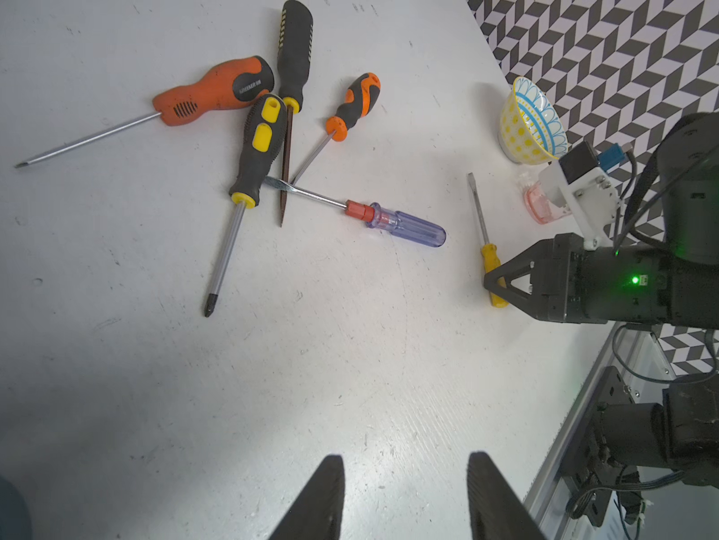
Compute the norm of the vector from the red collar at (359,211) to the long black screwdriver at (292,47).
About 0.136 m
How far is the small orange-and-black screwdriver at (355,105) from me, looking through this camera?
About 0.282 m
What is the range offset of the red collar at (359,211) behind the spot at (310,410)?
About 0.059 m
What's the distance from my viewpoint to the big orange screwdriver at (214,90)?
About 0.224 m
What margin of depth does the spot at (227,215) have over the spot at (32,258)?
About 0.052 m
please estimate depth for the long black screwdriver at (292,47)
About 0.263 m
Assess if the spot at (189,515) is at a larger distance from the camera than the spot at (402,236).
Nope
